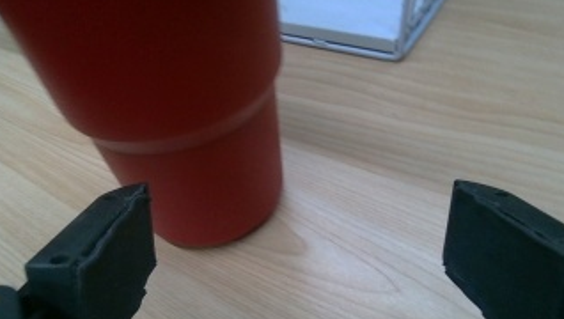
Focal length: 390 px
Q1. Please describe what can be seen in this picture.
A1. A red tumbler-like container stands on a light surface with a wood grain, with its top out of view. Two black gripper fingers reach in from the lower left and lower right. At the top, part of a pale object with a grey, wire-like edge is visible.

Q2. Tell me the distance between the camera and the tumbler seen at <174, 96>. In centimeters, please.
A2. approximately 10.9 centimeters

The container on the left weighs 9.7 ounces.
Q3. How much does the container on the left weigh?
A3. The container on the left weighs 9.7 ounces.

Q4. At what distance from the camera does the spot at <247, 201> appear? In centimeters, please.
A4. approximately 15.7 centimeters

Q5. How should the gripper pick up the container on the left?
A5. Grip it evenly around its narrower lower part and keep it upright in case there is something inside.

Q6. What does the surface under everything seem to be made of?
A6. Wood or wood-look laminate

